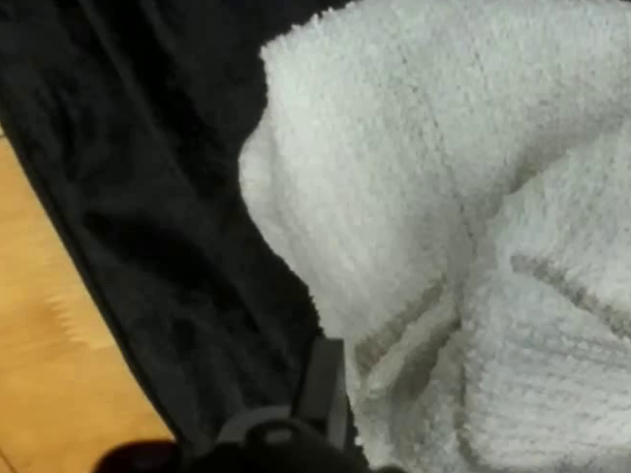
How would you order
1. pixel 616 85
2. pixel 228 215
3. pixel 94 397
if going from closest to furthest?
pixel 616 85, pixel 228 215, pixel 94 397

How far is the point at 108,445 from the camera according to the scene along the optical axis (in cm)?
28.5

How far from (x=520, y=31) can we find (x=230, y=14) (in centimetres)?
8.3

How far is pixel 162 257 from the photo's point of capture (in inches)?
9.45

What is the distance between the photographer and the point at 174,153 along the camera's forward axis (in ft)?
0.737

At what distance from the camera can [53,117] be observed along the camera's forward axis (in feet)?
0.753

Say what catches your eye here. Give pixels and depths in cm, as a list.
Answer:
- greyish-white cloth (615, 234): 18.3 cm

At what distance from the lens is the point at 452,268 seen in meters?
0.189

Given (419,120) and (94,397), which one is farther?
(94,397)

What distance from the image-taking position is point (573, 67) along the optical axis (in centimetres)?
17.4

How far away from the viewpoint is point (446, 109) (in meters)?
0.177

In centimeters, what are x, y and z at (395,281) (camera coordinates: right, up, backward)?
(2.2, -1.2, -19.3)

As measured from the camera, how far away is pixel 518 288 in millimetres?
177

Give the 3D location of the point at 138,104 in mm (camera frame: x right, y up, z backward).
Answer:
(-52, 39, -221)

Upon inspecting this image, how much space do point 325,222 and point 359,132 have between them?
0.083ft

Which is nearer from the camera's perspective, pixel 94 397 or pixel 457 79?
pixel 457 79

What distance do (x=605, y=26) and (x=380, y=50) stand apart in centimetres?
5.6

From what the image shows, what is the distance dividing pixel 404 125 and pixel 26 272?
0.495ft
